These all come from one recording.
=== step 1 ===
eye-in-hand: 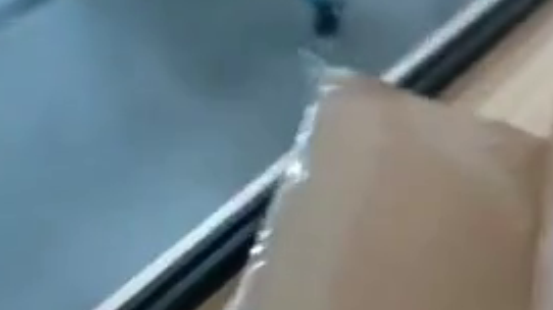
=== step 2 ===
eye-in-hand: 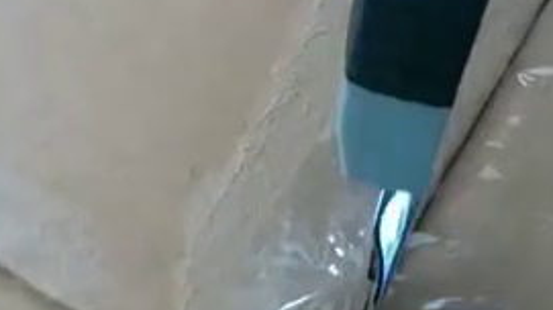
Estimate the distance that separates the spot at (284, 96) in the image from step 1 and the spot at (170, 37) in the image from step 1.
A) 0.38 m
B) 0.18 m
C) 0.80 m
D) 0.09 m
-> A) 0.38 m
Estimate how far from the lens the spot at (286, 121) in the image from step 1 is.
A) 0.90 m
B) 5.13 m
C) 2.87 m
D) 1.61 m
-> D) 1.61 m
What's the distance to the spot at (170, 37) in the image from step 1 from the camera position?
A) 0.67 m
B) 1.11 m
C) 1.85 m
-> C) 1.85 m
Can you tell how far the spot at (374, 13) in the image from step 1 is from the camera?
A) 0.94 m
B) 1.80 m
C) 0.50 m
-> B) 1.80 m
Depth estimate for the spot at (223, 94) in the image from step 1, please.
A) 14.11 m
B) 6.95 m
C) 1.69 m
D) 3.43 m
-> C) 1.69 m
